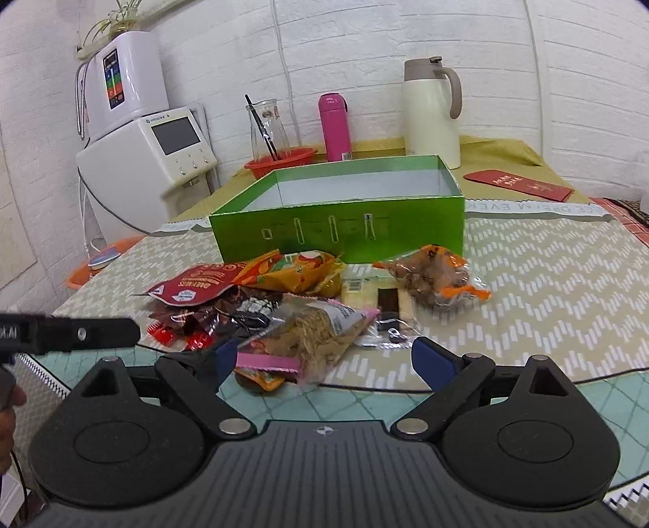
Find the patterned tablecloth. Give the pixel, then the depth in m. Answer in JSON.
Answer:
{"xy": [548, 276], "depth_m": 0.237}

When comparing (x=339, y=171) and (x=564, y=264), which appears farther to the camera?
(x=339, y=171)

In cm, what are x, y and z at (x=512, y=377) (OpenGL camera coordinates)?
(5.7, -3.5, -7.6)

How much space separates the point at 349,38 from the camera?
0.62 metres

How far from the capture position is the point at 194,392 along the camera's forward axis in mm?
67

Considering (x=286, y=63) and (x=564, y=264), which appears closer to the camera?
(x=564, y=264)

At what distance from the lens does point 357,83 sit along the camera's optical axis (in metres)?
0.68

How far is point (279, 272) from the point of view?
0.28m

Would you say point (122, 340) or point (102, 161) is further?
point (102, 161)

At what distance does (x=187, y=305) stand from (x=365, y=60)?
0.71 m

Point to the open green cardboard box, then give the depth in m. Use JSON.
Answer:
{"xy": [341, 223], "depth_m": 0.302}

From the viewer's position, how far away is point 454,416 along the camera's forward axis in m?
0.06

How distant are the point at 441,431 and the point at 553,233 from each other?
1.211 ft

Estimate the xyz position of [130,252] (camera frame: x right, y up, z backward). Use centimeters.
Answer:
(-38.1, 2.3, -50.3)

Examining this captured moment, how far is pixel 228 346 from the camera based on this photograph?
0.384 feet

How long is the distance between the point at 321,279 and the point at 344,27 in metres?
0.70

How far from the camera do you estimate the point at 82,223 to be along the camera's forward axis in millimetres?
853

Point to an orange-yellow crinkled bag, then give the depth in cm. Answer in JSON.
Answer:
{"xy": [300, 276], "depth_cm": 27.1}

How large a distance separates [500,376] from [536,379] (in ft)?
0.04

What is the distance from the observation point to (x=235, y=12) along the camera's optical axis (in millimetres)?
624
